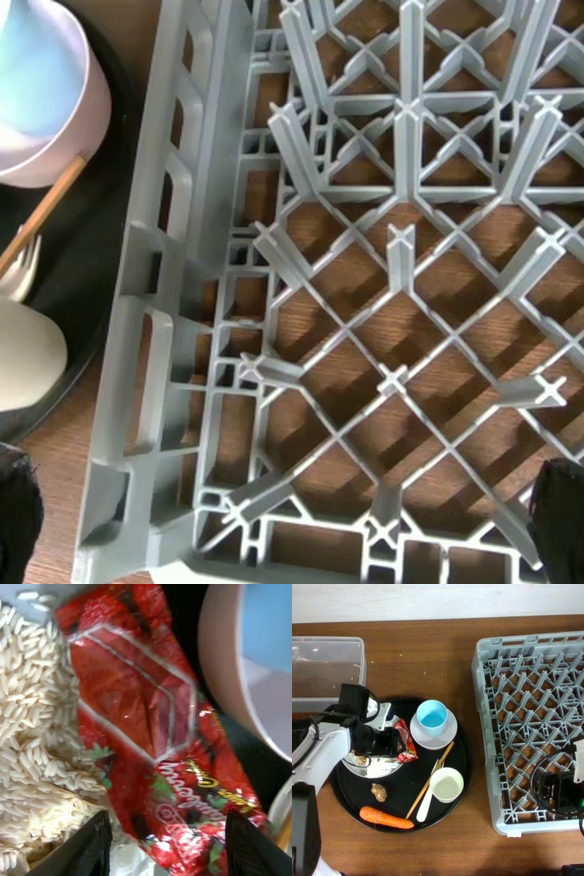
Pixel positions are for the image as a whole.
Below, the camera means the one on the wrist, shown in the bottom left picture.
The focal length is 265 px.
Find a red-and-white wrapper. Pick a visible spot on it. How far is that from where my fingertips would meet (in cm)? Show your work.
Where the fingertips would meet: at (167, 824), depth ≈ 9.5 cm
Red-and-white wrapper: at (152, 730), depth ≈ 10.1 cm
Ahead = object depth - fingertip depth = 10.1 - 9.5 = 0.6 cm
Right of the fingertips ≈ -0.6 cm
Down from the fingertips ≈ -3.4 cm
Total distance = √(ahead² + right² + down²) = √(0.6² + (-0.6)² + (-3.4)²) = 3.5 cm
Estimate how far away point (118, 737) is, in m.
0.100
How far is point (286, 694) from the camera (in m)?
0.149
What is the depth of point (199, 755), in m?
0.108
